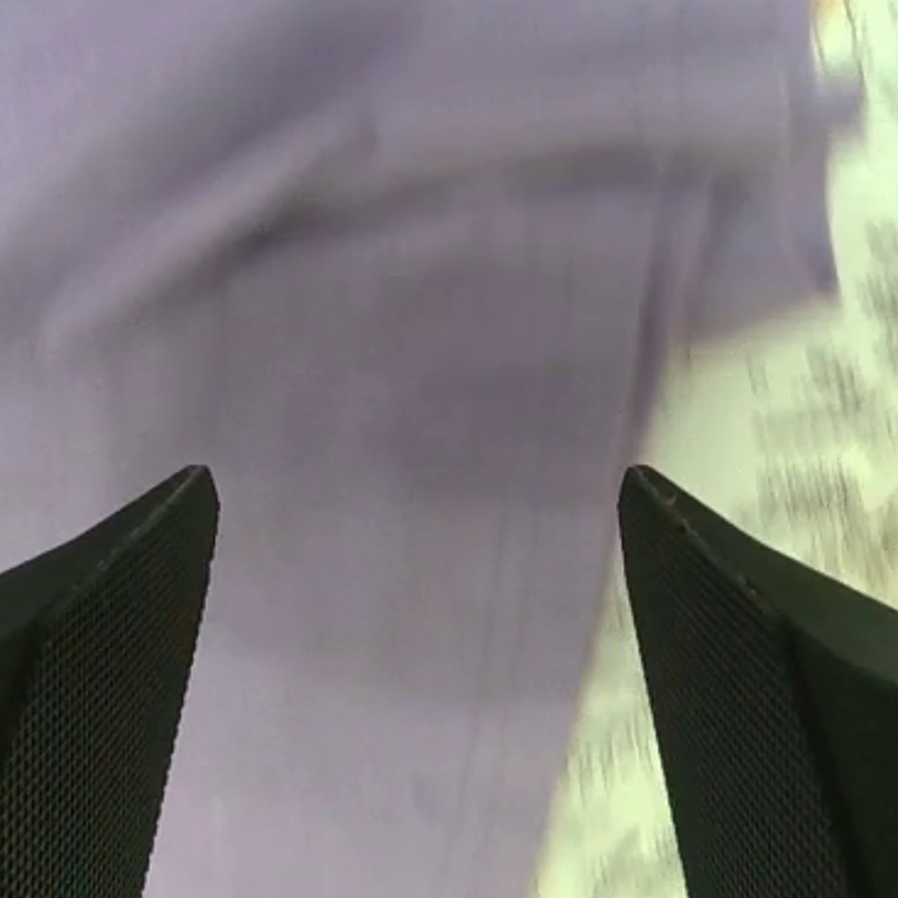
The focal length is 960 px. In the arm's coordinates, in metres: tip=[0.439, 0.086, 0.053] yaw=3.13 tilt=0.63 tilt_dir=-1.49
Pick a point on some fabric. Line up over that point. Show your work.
Fabric: at (307, 133)
Spot straight below the gripper: (432, 413)
Gap right in the picture ≈ -0.023 m
Gap up in the picture ≈ 0.054 m
Picture right, in the arm's axes = (cos(yaw), sin(yaw)) = (cos(3.13), sin(3.13)) = (-1.000, 0.012)
Picture up, in the arm's axes = (-sin(yaw), cos(yaw)) = (-0.012, -1.000)
Move = gap right × picture right + gap up × picture up = -0.023 × (-1.000, 0.012) + 0.054 × (-0.012, -1.000) = (0.022, -0.054) m
Goal = tip + move = (0.439, 0.086) + (0.022, -0.054) = (0.461, 0.032) m
Length of the move = √(0.022² + (-0.054)²) = 0.058 m
Lined up to begin with (within 0.02 m)? 0.058 ≥ 0.02, so no
